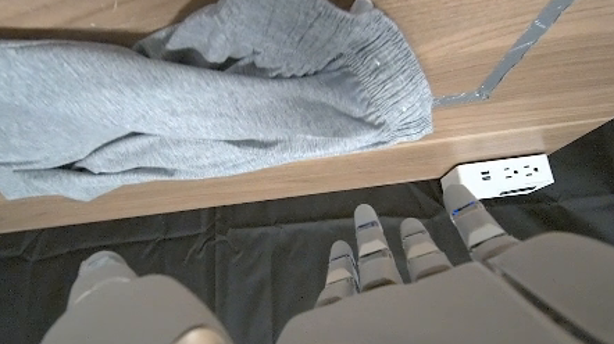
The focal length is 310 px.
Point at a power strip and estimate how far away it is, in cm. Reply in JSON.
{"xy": [513, 175], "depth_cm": 50.4}
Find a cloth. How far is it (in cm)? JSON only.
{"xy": [275, 82], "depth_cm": 20.3}
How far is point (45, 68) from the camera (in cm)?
19.1
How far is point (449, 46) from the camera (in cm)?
25.1
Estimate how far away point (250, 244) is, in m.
0.576
